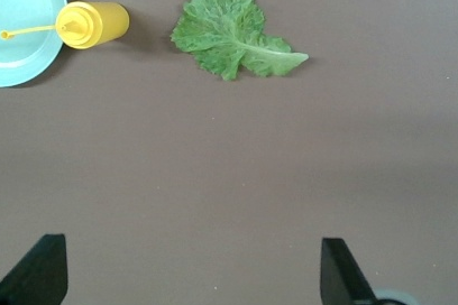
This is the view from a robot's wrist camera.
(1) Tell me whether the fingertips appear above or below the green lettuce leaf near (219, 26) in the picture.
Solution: below
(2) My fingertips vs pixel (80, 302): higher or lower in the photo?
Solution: higher
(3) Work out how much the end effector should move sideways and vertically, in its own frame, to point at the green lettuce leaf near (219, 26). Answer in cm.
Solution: right 1; up 9
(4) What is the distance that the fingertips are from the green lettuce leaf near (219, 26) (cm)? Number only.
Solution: 42
